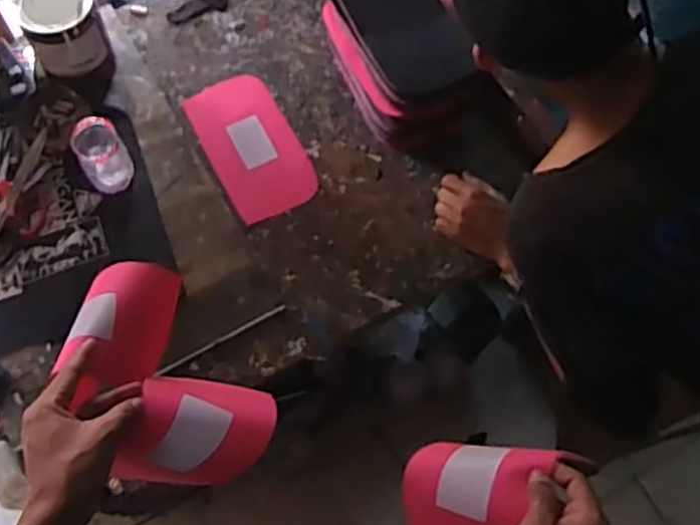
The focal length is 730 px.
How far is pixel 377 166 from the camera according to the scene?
1.071 meters

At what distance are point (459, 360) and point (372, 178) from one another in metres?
0.461

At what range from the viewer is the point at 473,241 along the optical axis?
38.62 inches

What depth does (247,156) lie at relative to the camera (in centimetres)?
105.8

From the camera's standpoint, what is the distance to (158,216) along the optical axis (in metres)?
1.003

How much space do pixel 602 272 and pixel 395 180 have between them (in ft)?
1.050

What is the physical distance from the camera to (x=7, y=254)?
0.963 m

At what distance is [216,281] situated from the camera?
0.974m

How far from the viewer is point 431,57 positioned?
3.254 feet

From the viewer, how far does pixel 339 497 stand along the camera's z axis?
139.7 cm

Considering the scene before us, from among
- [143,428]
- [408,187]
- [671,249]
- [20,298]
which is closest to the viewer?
[143,428]

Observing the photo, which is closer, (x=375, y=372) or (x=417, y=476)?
(x=417, y=476)

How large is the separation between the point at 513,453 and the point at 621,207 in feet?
1.127

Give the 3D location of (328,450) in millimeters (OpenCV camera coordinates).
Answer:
(-41, 355, 1396)

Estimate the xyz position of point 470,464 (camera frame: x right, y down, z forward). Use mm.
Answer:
(109, 184, 679)

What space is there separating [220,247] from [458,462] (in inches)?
18.18

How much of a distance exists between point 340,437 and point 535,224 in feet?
2.186

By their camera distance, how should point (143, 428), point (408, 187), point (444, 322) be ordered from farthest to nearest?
point (444, 322)
point (408, 187)
point (143, 428)

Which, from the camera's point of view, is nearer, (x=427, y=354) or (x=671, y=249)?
(x=671, y=249)

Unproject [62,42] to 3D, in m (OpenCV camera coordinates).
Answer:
(-0.391, -0.299, 0.974)

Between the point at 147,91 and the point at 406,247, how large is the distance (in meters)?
0.456

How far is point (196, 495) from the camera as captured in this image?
1438 mm

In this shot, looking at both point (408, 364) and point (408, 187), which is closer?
point (408, 187)
